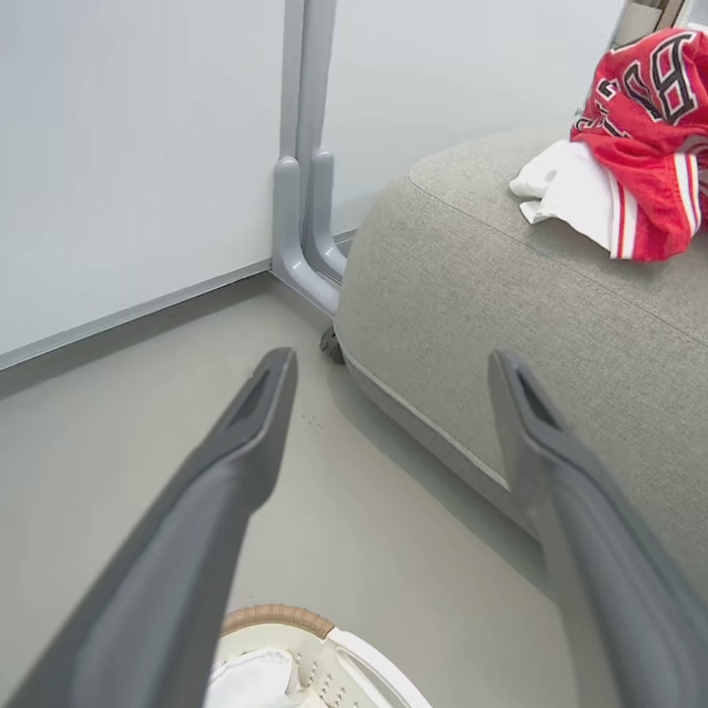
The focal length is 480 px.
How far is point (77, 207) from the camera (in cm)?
49.4
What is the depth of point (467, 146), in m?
0.506
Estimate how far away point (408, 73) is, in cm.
75.0
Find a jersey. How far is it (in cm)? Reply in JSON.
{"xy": [686, 160], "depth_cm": 34.3}
